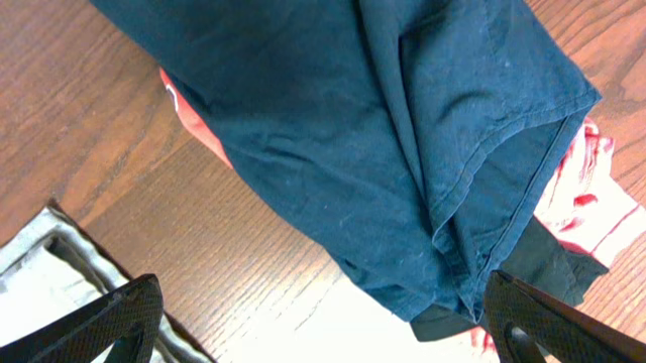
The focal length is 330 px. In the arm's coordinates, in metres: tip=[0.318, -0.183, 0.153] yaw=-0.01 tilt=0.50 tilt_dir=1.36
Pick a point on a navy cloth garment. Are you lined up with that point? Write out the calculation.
Navy cloth garment: pixel (394, 110)
Going straight down, the gripper lands at: (297, 237)
Gap right in the picture ~ 0.060 m
Gap up in the picture ~ 0.089 m
Picture right, in the arm's axes = (cos(yaw), sin(yaw)) = (cos(-0.01), sin(-0.01)) = (1.000, -0.010)
Picture up, in the arm's axes = (-sin(yaw), cos(yaw)) = (0.010, 1.000)
Move = gap right * picture right + gap up * picture up = 0.060 * (1.000, -0.010) + 0.089 * (0.010, 1.000) = (0.061, 0.088) m
New position = tip + move = (0.318, -0.183) + (0.061, 0.088) = (0.379, -0.095) m
Distance to move = sqrt(0.061**2 + 0.088**2) = 0.107 m
Lined up (within 0.02 m)? 0.107 >= 0.02, so no
